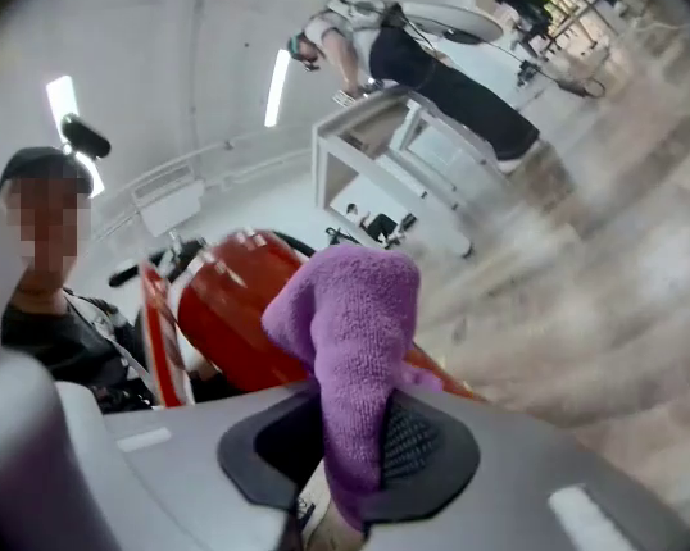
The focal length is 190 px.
The limp purple microfibre cloth at x=352, y=333 appears at a camera distance of 8.4 cm.
Going straight from the spot at x=200, y=288 to the limp purple microfibre cloth at x=352, y=333 covers 11.4 cm.
The photo places the spot at x=321, y=200 at a depth of 107.6 cm.
